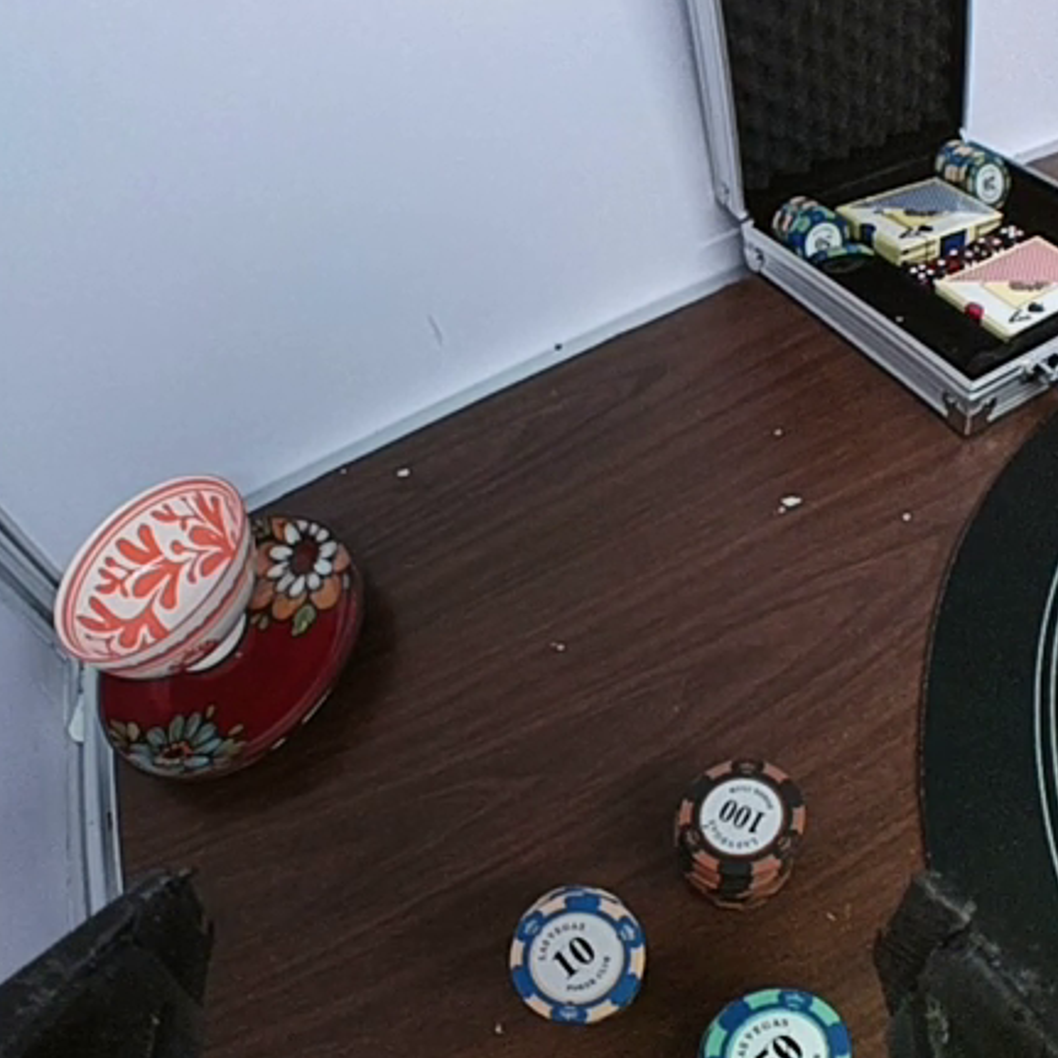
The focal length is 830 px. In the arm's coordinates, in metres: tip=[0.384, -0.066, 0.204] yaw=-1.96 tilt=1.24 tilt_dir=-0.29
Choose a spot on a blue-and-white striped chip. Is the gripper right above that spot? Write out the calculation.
Blue-and-white striped chip: at (575, 958)
Where the gripper would land: below the picture
Gap right in the picture ≈ -0.029 m
Gap up in the picture ≈ 0.033 m
Picture right, in the arm's axes = (cos(yaw), sin(yaw)) = (cos(-1.96), sin(-1.96)) = (-0.379, -0.925)
Picture up, in the arm's axes = (-sin(yaw), cos(yaw)) = (0.925, -0.379)
Move = gap right · picture right + gap up · picture up = -0.029 · (-0.379, -0.925) + 0.033 · (0.925, -0.379) = (0.042, 0.014) m
Goal = tip + move = (0.384, -0.066) + (0.042, 0.014) = (0.426, -0.052) m
Length of the move = √(0.042² + 0.014²) = 0.044 m
Lined up (within 0.02 m)? 0.044 ≥ 0.02, so no
